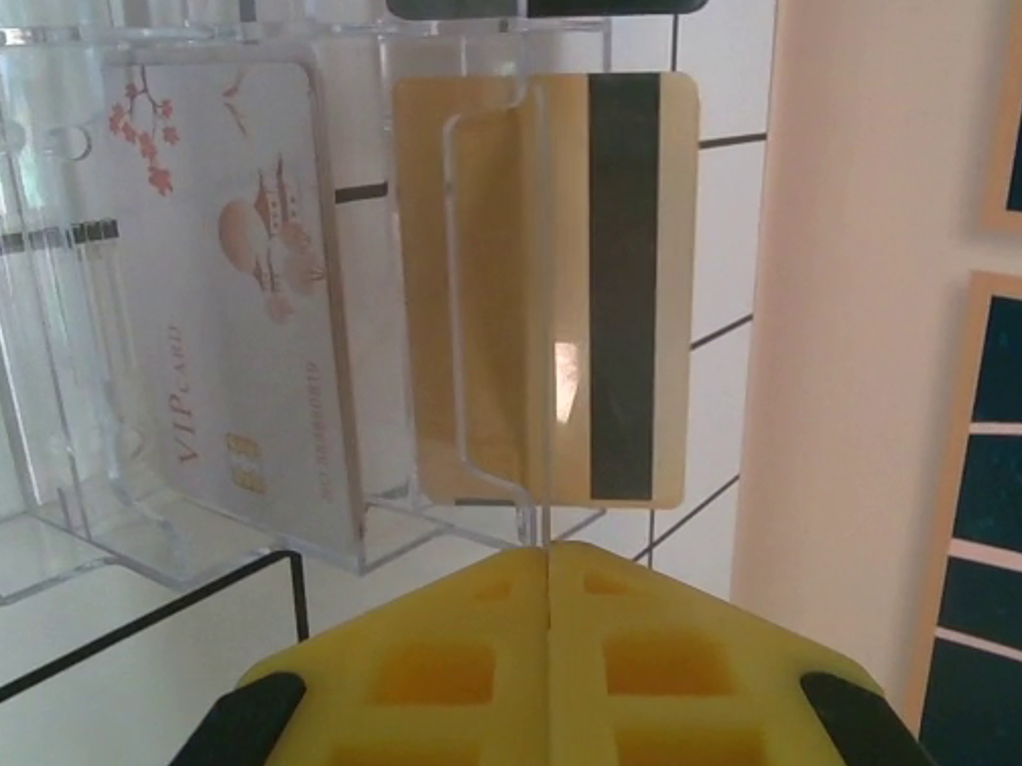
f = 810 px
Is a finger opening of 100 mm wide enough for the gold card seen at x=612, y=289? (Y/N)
Y

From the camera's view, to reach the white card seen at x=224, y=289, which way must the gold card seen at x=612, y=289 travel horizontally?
left

